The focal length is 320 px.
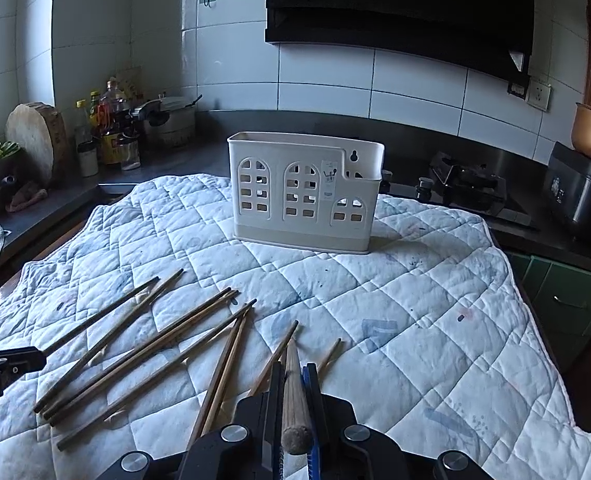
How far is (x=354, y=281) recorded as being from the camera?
37.2cm

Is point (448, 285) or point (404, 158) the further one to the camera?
point (404, 158)

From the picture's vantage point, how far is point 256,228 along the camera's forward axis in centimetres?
43.7

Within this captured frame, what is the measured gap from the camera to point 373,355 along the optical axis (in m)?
0.27

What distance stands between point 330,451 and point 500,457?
22.5 cm

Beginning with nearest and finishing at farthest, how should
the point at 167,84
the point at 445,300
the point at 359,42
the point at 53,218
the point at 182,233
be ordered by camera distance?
the point at 445,300 < the point at 182,233 < the point at 53,218 < the point at 359,42 < the point at 167,84

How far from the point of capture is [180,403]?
0.22 meters

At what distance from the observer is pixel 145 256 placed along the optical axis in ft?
1.33

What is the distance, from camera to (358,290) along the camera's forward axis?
0.36 metres

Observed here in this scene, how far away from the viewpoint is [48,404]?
191 mm

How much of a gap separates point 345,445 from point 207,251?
37.9 centimetres

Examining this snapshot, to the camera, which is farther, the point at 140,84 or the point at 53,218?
the point at 140,84

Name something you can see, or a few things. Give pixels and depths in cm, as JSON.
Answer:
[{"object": "caddy", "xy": [306, 194], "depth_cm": 39.7}]

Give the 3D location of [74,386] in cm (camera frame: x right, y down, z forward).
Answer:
(-19.9, 12.2, 21.3)

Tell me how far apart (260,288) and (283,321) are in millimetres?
57

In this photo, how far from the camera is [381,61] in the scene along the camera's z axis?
0.95 metres

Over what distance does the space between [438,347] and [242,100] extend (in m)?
1.11

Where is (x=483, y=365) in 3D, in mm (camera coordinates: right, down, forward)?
(189, 117, 261)
